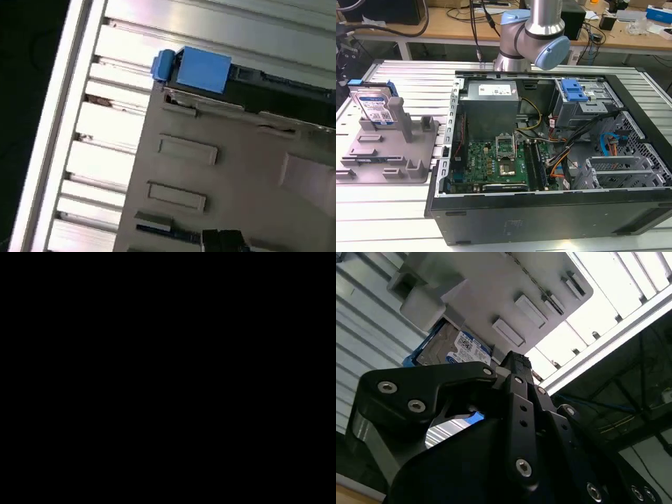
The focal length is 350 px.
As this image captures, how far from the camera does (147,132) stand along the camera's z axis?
13.39 inches

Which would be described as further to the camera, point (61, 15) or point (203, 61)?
point (61, 15)

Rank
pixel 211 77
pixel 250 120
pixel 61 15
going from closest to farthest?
pixel 211 77, pixel 250 120, pixel 61 15

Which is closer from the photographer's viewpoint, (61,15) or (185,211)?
(185,211)

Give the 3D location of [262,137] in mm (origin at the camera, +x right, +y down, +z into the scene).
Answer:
(91, 11, 330)

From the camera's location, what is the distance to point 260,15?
0.341 metres

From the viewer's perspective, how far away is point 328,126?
0.184 meters

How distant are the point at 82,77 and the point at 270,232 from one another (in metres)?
0.239

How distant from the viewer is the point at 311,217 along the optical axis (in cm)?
32.8

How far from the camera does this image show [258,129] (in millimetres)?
328

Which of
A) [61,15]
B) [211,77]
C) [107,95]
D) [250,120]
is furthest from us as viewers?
[61,15]

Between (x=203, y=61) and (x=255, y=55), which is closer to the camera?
(x=203, y=61)

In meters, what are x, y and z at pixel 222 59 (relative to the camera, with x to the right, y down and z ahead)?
(0.029, -0.036, 0.186)

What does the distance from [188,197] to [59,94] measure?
0.533ft

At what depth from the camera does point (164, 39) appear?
348mm

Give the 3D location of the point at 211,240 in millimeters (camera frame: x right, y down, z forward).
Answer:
(18, 47, 143)

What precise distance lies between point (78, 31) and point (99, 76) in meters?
0.052

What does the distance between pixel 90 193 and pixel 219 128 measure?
14.3cm

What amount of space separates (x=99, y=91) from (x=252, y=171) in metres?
0.170

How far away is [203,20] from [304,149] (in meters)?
0.161

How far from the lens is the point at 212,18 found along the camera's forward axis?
1.127 ft

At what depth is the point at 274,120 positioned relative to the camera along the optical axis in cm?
21.7

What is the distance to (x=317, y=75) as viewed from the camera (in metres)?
0.335
